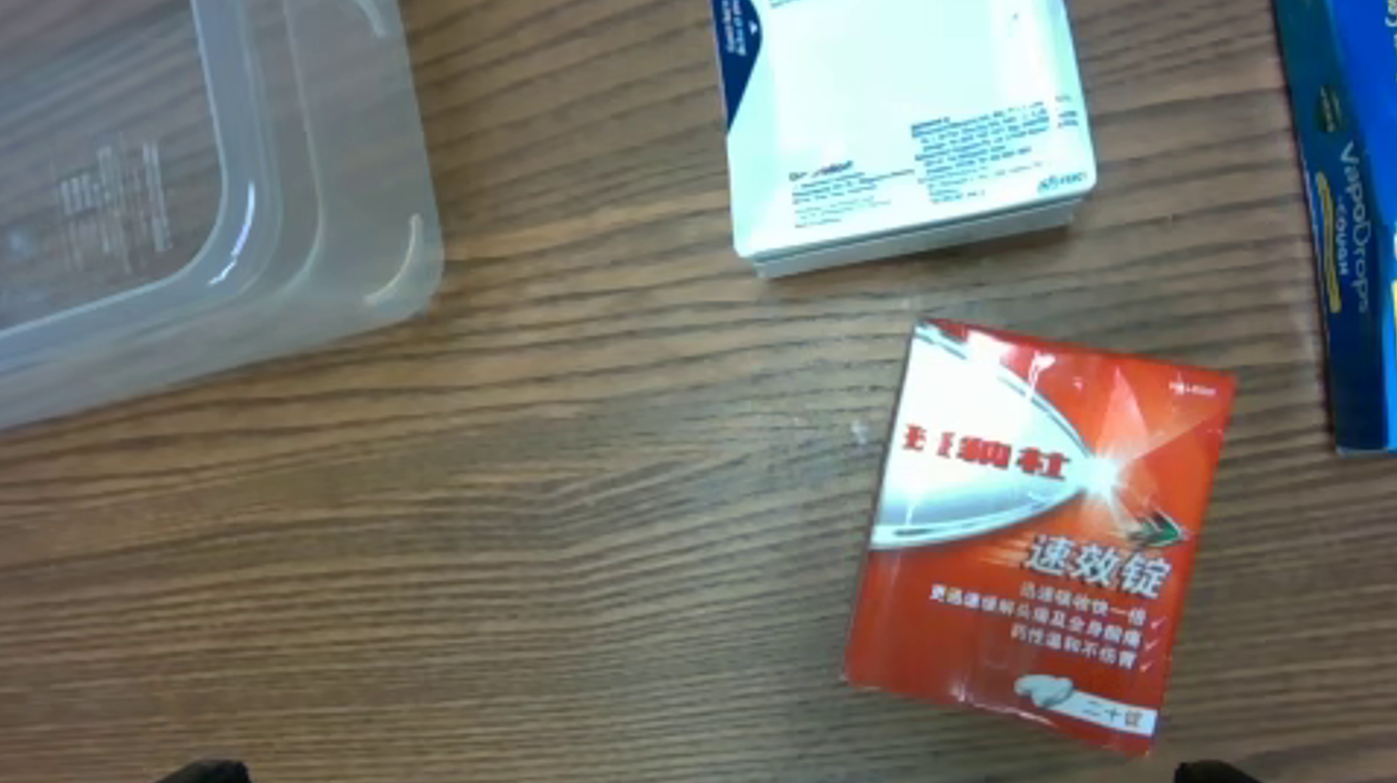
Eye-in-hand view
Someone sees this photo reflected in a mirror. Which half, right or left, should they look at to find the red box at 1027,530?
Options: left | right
left

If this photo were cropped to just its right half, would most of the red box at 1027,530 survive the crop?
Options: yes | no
yes

